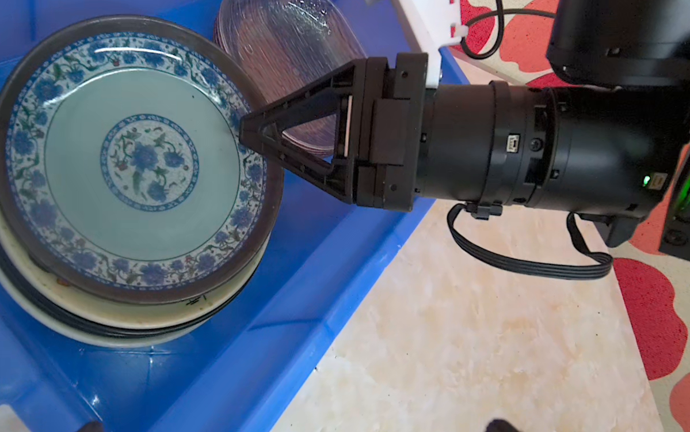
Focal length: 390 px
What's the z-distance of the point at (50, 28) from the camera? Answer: 21.6cm
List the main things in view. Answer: Stacked plates, clear dishes, blue tub, black robot arm with gripper, cables, pale tabletop, red-patterned surface
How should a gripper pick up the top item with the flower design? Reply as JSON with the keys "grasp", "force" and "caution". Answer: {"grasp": "pinch the rim", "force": "gentle but firm", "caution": "it may be breakable, so lift it slowly and keep it level"}
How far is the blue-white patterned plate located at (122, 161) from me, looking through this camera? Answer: 20.2cm
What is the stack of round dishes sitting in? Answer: A blue plastic tub
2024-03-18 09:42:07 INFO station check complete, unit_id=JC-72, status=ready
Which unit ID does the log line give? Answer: JC-72
